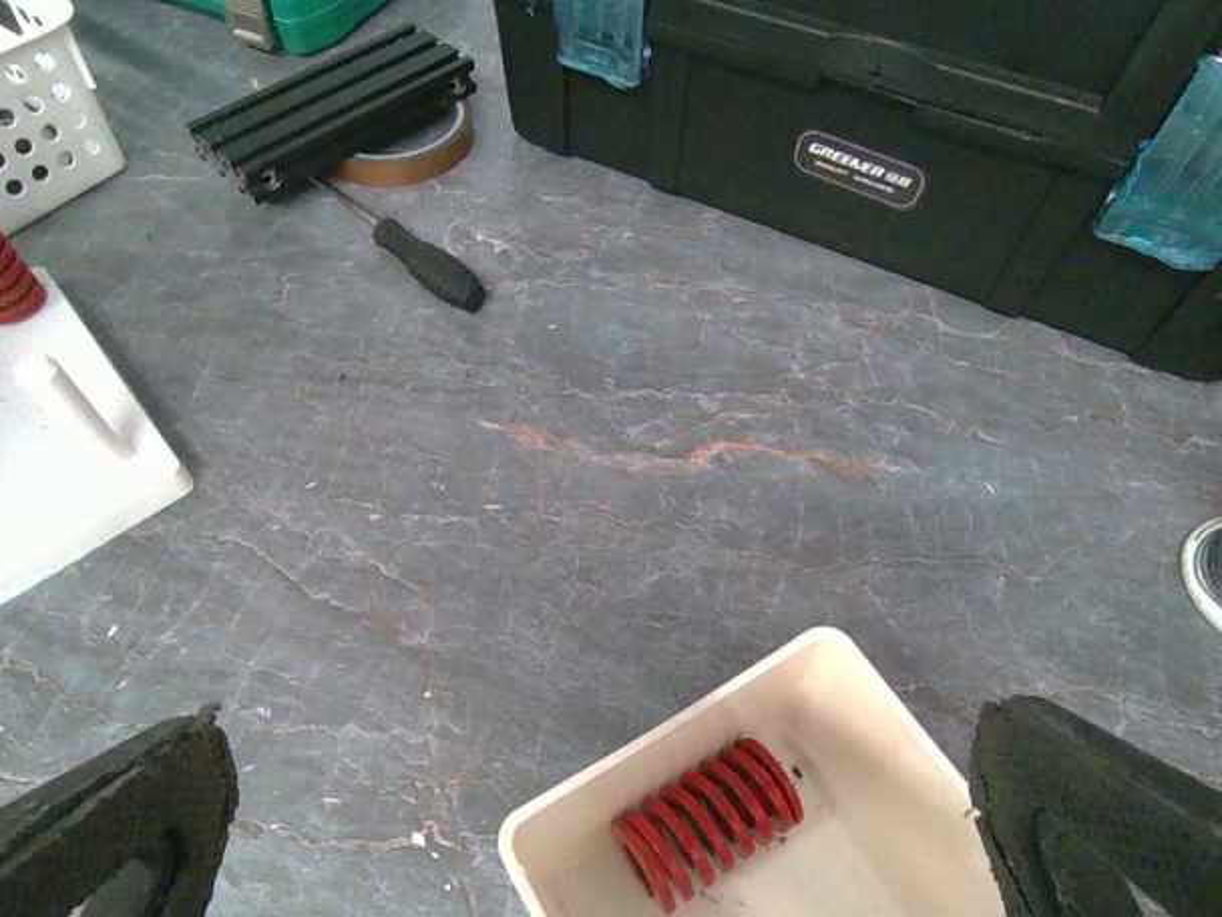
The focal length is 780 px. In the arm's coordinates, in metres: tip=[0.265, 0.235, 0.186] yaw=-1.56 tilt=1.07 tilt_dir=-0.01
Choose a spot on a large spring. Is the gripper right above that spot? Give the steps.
Large spring: at (728, 805)
Going straight down, the gripper lands at: (566, 906)
Offset right in the image ≈ 0.046 m
Offset up in the image ≈ 0.025 m
Image right, in the arm's axes = (cos(yaw), sin(yaw)) = (cos(-1.56), sin(-1.56)) = (0.011, -1.000)
Image up, in the arm's axes = (-sin(yaw), cos(yaw)) = (1.000, 0.011)
Move = offset right × image right + offset up × image up = 0.046 × (0.011, -1.000) + 0.025 × (1.000, 0.011) = (0.026, -0.046) m
New position = tip + move = (0.265, 0.235) + (0.026, -0.046) = (0.291, 0.189) m
Distance to move = √(0.026² + (-0.046)²) = 0.053 m
Lined up (within 0.02 m)? 0.053 ≥ 0.02, so no
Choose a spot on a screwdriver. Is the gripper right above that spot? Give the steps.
Screwdriver: at (429, 262)
Going straight down, the gripper lands at: (566, 906)
Offset right in the image ≈ -0.071 m
Offset up in the image ≈ 0.273 m
Image right, in the arm's axes = (cos(yaw), sin(yaw)) = (cos(-1.56), sin(-1.56)) = (0.011, -1.000)
Image up, in the arm's axes = (-sin(yaw), cos(yaw)) = (1.000, 0.011)
Move = offset right × image right + offset up × image up = -0.071 × (0.011, -1.000) + 0.273 × (1.000, 0.011) = (0.272, 0.074) m
New position = tip + move = (0.265, 0.235) + (0.272, 0.074) = (0.537, 0.309) m
Distance to move = √(0.272² + 0.074²) = 0.282 m
Lined up (within 0.02 m)? 0.282 ≥ 0.02, so no
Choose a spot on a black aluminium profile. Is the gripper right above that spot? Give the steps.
Black aluminium profile: at (294, 129)
Going straight down, the gripper lands at: (566, 906)
Offset right in the image ≈ -0.146 m
Offset up in the image ≈ 0.347 m
Image right, in the arm's axes = (cos(yaw), sin(yaw)) = (cos(-1.56), sin(-1.56)) = (0.011, -1.000)
Image up, in the arm's axes = (-sin(yaw), cos(yaw)) = (1.000, 0.011)
Move = offset right × image right + offset up × image up = -0.146 × (0.011, -1.000) + 0.347 × (1.000, 0.011) = (0.345, 0.150) m
New position = tip + move = (0.265, 0.235) + (0.345, 0.150) = (0.610, 0.385) m
Distance to move = √(0.345² + 0.150²) = 0.376 m
Lined up (within 0.02 m)? 0.376 ≥ 0.02, so no
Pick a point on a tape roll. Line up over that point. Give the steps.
Tape roll: at (415, 165)
Going straight down, the gripper lands at: (566, 906)
Offset right in the image ≈ -0.088 m
Offset up in the image ≈ 0.352 m
Image right, in the arm's axes = (cos(yaw), sin(yaw)) = (cos(-1.56), sin(-1.56)) = (0.011, -1.000)
Image up, in the arm's axes = (-sin(yaw), cos(yaw)) = (1.000, 0.011)
Move = offset right × image right + offset up × image up = -0.088 × (0.011, -1.000) + 0.352 × (1.000, 0.011) = (0.351, 0.092) m
New position = tip + move = (0.265, 0.235) + (0.351, 0.092) = (0.616, 0.327) m
Distance to move = √(0.351² + 0.092²) = 0.363 m
Already lined up (within 0.02 m)? 0.363 ≥ 0.02, so no
